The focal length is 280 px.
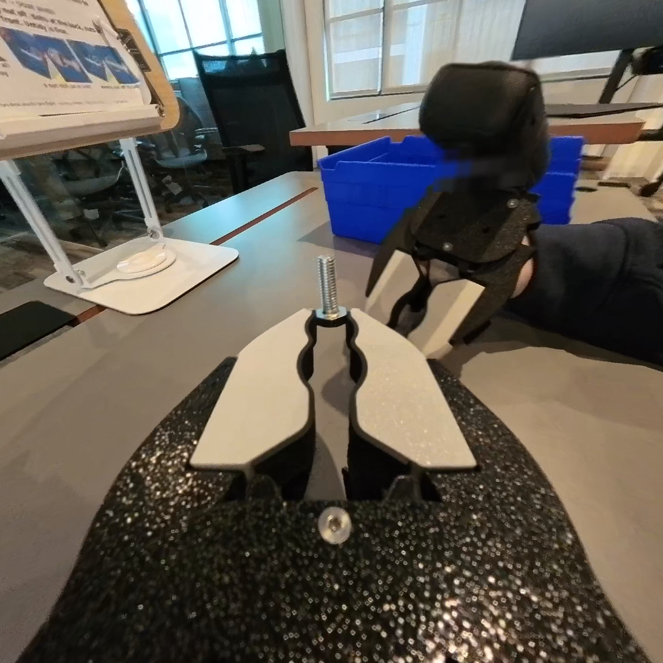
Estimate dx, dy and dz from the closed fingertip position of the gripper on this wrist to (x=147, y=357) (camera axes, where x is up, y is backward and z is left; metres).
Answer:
(-0.033, -0.107, 0.166)

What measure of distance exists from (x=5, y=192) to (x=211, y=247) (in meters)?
4.223

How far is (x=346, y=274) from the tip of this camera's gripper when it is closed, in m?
0.207

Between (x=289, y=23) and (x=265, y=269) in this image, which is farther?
(x=289, y=23)

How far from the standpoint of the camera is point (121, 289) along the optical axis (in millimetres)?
342

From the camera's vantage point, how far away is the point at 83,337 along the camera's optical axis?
0.280 m

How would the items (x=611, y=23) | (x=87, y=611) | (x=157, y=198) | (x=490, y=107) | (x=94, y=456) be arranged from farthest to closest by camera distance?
(x=157, y=198)
(x=611, y=23)
(x=94, y=456)
(x=490, y=107)
(x=87, y=611)

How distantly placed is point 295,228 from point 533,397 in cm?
41.1

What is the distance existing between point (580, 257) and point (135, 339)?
1.247ft

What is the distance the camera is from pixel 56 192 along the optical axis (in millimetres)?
2410

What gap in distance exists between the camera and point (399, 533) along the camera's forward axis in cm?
4.9

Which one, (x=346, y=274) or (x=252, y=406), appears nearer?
(x=252, y=406)

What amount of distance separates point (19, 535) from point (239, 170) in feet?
4.138

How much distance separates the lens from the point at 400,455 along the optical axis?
0.215 ft

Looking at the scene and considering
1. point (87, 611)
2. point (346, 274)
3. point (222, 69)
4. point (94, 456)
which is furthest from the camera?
point (222, 69)

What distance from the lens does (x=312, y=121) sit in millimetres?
3833

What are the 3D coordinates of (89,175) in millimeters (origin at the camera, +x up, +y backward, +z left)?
(1361, -2433, 2112)

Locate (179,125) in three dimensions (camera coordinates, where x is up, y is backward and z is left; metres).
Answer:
(2.179, -2.948, 1.608)

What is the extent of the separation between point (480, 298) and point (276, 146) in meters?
1.523

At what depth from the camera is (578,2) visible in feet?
5.543

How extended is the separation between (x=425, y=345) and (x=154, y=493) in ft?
0.526

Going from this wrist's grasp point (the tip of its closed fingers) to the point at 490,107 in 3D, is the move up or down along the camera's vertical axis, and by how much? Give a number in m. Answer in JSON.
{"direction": "up", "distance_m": 0.077}

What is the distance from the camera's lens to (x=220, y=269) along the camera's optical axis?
1.227ft

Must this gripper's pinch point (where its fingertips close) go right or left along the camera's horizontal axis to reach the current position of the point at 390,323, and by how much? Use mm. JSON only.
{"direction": "right", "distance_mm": 42}

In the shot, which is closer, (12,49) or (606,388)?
(606,388)

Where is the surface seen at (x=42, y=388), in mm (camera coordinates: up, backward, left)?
(-47, -231, 239)

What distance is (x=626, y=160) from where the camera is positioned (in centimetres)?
276.1
